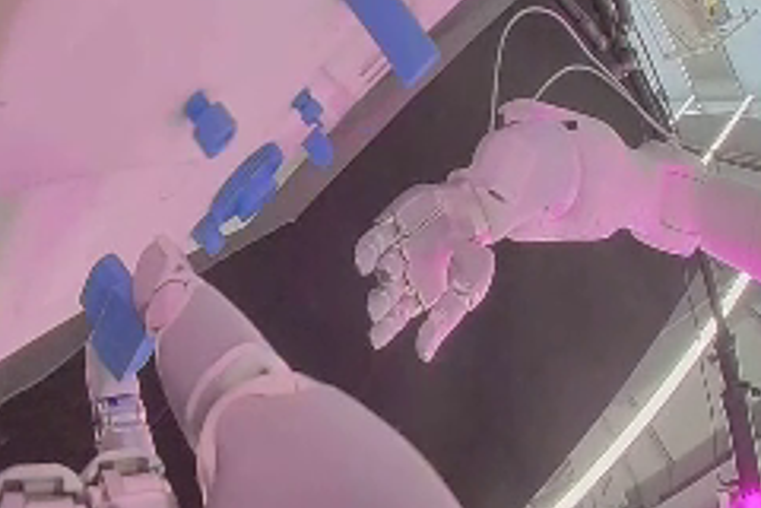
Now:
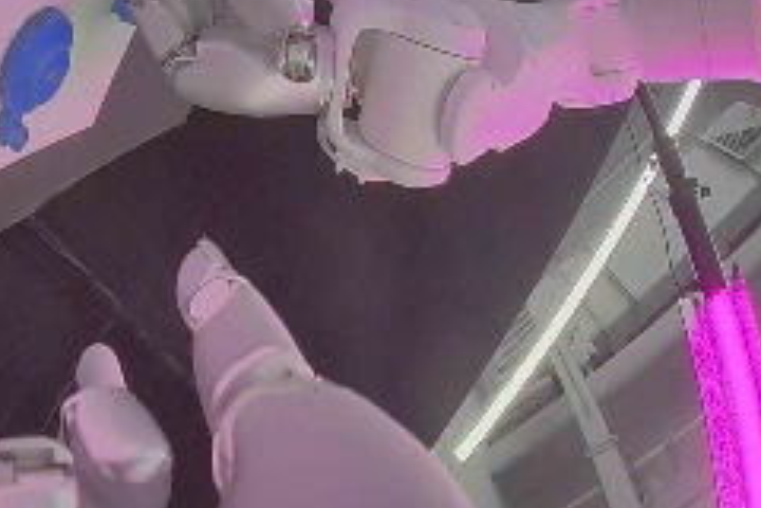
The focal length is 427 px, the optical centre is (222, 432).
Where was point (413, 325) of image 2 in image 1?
[465, 454]
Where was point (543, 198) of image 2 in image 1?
[603, 356]
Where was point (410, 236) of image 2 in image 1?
[476, 370]
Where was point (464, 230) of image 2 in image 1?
[526, 374]
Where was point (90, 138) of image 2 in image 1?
[236, 233]
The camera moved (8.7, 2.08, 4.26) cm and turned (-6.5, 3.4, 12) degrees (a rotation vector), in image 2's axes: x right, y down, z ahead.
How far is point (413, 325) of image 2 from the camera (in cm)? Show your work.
Same point in image 1: (465, 454)
Lens distortion: too large to triangulate
Depth by eye ≈ 114.1 cm
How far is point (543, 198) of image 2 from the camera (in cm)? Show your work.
Same point in image 1: (603, 356)
Lens distortion: too large to triangulate
Depth by eye ≈ 103.5 cm
